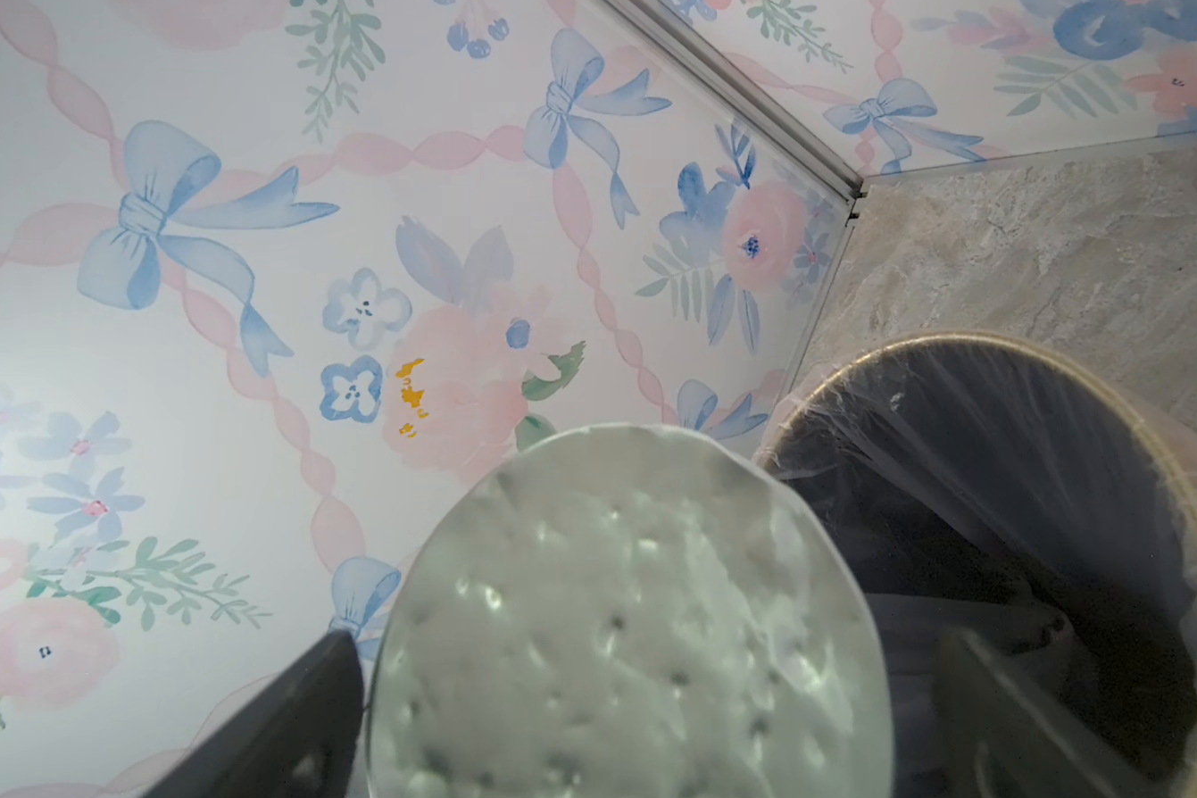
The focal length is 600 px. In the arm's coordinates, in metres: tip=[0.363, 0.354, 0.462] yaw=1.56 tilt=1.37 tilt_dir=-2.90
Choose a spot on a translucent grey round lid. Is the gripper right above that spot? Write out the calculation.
Translucent grey round lid: pixel (630, 689)
Spot straight below the gripper: (665, 666)
Gap right in the picture ≈ -0.002 m
Gap up in the picture ≈ -0.004 m
Picture right, in the arm's axes = (cos(yaw), sin(yaw)) = (cos(1.56), sin(1.56)) = (0.011, 1.000)
Picture up, in the arm's axes = (-sin(yaw), cos(yaw)) = (-1.000, 0.011)
Move = gap right × picture right + gap up × picture up = -0.002 × (0.011, 1.000) + (-0.004) × (-1.000, 0.011) = (0.004, -0.002) m
Goal = tip + move = (0.363, 0.354) + (0.004, -0.002) = (0.367, 0.352) m
Length of the move = √(0.004² + (-0.002)²) = 0.004 m
Lined up (within 0.02 m)? 0.004 < 0.02, so yes
